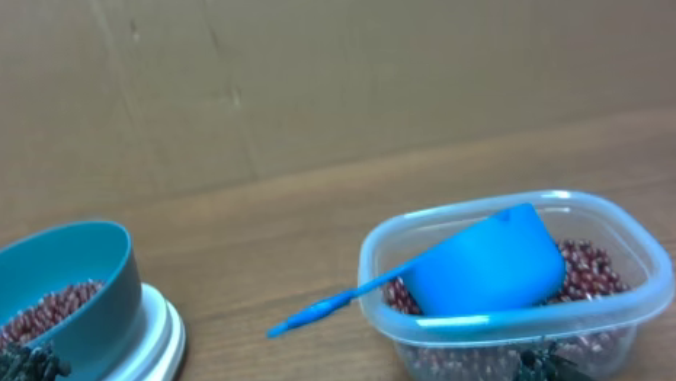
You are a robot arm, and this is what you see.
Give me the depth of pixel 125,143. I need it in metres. 0.627
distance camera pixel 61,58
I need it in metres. 0.580
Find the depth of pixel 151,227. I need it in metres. 0.581
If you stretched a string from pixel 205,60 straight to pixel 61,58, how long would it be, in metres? 0.195
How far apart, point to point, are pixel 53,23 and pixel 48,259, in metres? 0.348
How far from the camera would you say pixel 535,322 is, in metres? 0.237
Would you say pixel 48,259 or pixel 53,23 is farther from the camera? pixel 53,23
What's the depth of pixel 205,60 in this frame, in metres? 0.576
